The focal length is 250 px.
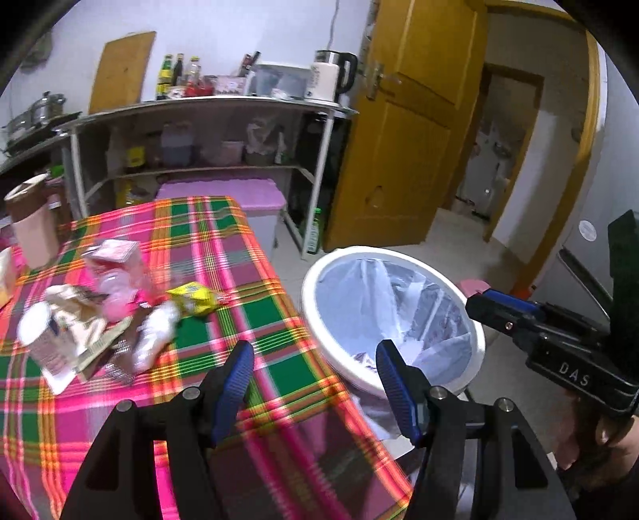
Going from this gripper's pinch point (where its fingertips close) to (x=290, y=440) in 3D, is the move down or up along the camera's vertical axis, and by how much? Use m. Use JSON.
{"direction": "down", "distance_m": 0.084}

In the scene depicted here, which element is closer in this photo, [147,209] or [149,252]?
[149,252]

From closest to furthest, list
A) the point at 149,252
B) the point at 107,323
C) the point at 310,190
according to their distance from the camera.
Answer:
the point at 107,323 < the point at 149,252 < the point at 310,190

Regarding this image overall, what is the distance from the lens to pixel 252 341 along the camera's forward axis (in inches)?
8.58

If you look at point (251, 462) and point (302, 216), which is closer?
point (251, 462)

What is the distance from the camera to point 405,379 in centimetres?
8.0

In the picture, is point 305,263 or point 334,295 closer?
point 334,295

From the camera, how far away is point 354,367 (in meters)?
0.20

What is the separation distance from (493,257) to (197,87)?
2469 millimetres

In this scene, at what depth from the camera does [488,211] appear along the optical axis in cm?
289.5

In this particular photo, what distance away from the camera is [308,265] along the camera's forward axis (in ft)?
3.89

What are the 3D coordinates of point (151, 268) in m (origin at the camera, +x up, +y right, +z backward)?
(0.014, -0.209, -0.260)

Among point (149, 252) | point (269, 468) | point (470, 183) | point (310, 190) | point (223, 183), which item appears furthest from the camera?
point (470, 183)

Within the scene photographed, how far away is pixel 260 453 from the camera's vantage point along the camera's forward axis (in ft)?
0.46

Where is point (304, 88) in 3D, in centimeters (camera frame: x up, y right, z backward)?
(85.2, -5.5, -84.9)

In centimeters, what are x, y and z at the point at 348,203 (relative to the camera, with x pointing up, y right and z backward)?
(36.5, 15.0, -113.3)

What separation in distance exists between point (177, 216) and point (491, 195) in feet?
12.87

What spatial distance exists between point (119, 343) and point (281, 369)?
0.15 metres

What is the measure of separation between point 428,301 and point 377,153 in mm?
900

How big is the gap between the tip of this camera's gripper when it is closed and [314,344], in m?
0.10

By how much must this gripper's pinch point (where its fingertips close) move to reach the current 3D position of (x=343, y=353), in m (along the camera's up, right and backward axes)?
(-0.032, 0.024, -0.082)

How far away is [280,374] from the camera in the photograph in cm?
19.8

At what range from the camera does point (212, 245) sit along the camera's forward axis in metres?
0.32

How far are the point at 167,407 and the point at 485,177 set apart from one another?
3818 mm

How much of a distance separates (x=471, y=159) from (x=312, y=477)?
335.7 centimetres

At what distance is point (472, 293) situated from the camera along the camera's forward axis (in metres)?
0.98

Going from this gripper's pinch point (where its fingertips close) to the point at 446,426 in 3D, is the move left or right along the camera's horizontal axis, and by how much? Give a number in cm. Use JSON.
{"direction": "right", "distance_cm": 3.8}
